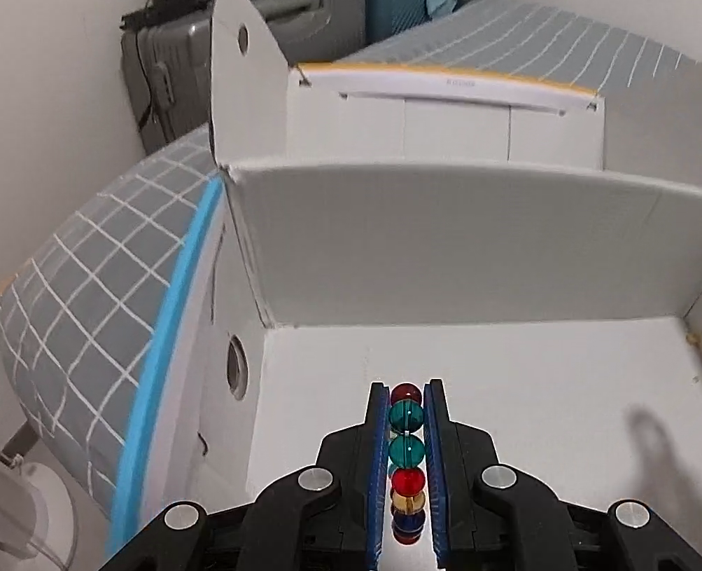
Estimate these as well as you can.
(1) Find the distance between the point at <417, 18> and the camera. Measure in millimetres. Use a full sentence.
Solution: Looking through the camera, the point at <417, 18> is about 881 millimetres away.
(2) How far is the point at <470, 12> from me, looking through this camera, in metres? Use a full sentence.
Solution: The point at <470, 12> lies at roughly 0.885 metres from the camera.
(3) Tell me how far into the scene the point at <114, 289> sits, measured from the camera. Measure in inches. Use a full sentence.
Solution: From the viewpoint of this photo, the point at <114, 289> is 12.1 inches away.
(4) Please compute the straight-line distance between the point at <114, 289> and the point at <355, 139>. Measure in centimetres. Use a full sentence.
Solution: Going straight from the point at <114, 289> to the point at <355, 139> covers 25.9 centimetres.
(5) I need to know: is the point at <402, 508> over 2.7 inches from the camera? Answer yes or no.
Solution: yes
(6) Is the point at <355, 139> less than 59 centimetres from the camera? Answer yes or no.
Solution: yes
